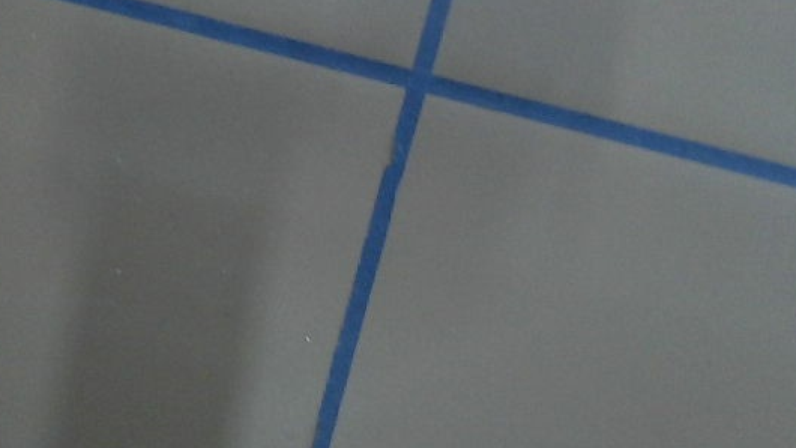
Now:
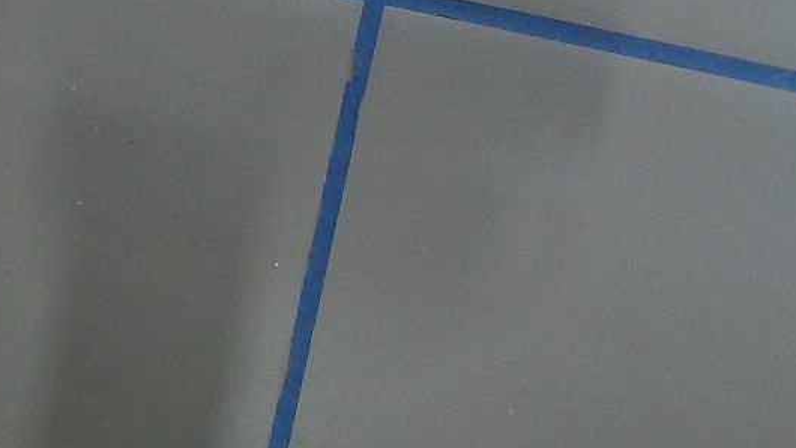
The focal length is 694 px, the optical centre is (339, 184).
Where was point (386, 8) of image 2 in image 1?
[427, 96]
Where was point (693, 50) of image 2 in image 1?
[718, 152]
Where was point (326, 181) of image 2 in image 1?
[361, 259]
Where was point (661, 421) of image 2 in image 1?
out of view
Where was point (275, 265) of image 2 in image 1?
[307, 338]
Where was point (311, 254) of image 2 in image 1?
[342, 330]
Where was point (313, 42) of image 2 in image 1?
[354, 126]
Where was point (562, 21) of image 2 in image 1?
[594, 118]
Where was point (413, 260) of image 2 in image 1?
[441, 341]
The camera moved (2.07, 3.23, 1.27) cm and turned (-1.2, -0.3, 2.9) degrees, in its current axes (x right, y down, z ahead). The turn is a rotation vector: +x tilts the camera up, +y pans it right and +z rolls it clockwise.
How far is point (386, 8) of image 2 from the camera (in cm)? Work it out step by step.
Match in image 1: (427, 96)
Lens distortion: small
Corrected for the turn = (427, 96) rotated by (1.2, 0.3, -2.9) degrees = (426, 77)
Disparity in y = 77 − 8 = 69 px
Pixels from centre = 77 − 184 = -107 px
Depth = (focal length × move down − pixels from centre × move ahead) ÷ disparity = (694 × 3.23 − (-107) × 1.27) ÷ 69 = (2241.62 − (-135.89)) ÷ 69 = 2377.51 ÷ 69 = 34.5 cm
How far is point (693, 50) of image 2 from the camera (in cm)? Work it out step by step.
Match in image 1: (718, 152)
Lens distortion: small
Corrected for the turn = (718, 152) rotated by (1.2, 0.3, -2.9) degrees = (721, 118)
Disparity in y = 118 − 50 = 68 px
Pixels from centre = 118 − 184 = -66 px
Depth = (focal length × move down − pixels from centre × move ahead) ÷ disparity = (694 × 3.23 − (-66) × 1.27) ÷ 68 = (2241.62 − (-83.82)) ÷ 68 = 2325.44 ÷ 68 = 34.2 cm
